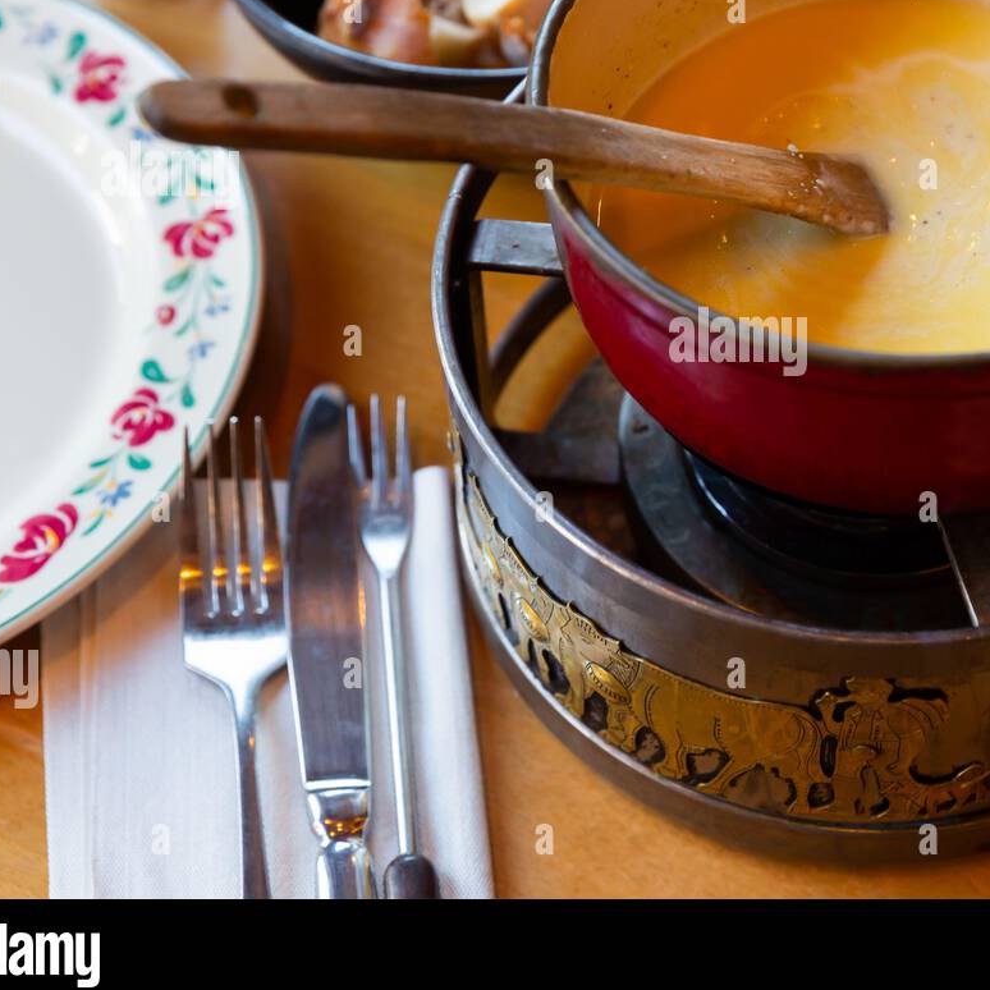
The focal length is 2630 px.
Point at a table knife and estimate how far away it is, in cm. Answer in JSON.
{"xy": [328, 644], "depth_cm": 73.6}
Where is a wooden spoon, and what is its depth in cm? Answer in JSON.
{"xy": [510, 140], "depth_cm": 59.3}
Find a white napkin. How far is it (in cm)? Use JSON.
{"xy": [187, 737], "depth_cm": 72.8}
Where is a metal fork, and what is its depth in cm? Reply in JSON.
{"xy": [390, 564], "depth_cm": 75.9}
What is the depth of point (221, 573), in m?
0.748
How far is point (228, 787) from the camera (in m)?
0.720
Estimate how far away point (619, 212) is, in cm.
70.0
